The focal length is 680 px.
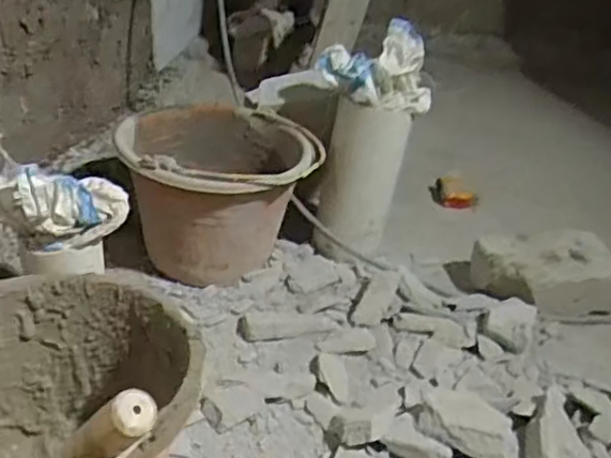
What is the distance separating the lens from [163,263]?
1012 mm

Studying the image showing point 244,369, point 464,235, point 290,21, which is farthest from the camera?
point 290,21

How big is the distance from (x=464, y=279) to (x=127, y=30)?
0.913 metres

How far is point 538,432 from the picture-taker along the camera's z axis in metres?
0.728

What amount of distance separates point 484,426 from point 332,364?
0.715 feet

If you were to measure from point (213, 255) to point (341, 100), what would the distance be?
298 mm

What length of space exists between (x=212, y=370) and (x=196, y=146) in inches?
16.38

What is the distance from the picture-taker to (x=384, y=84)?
986 millimetres

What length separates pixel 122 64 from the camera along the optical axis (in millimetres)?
1496

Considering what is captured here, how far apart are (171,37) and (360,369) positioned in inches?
46.11

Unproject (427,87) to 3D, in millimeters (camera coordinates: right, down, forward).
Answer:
(180, -209, 1007)

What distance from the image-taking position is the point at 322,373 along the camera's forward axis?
865mm

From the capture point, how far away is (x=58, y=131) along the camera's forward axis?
1.233 metres

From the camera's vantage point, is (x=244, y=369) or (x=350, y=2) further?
(x=350, y=2)

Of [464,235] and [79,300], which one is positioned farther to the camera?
[464,235]

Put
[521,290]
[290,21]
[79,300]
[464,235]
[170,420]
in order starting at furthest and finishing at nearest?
[290,21] > [464,235] > [521,290] > [79,300] > [170,420]

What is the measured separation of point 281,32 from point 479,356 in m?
1.258

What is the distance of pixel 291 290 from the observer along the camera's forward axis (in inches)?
40.46

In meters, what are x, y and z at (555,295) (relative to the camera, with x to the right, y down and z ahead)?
(0.376, 0.100, 1.024)

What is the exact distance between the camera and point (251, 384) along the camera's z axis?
32.41 inches

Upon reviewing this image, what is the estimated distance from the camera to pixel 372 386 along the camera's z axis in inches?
33.52

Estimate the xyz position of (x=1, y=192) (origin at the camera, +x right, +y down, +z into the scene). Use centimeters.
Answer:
(-31.2, -3.8, 70.6)

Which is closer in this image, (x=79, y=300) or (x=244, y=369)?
(x=79, y=300)
